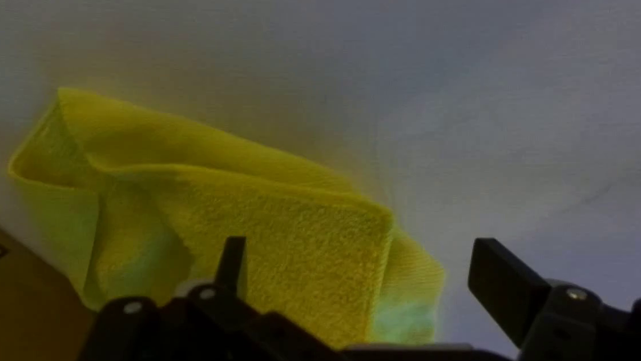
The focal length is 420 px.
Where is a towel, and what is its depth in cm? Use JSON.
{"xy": [308, 254], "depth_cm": 21.1}
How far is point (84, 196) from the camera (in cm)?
26.3
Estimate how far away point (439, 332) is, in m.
0.27
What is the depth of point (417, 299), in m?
0.24
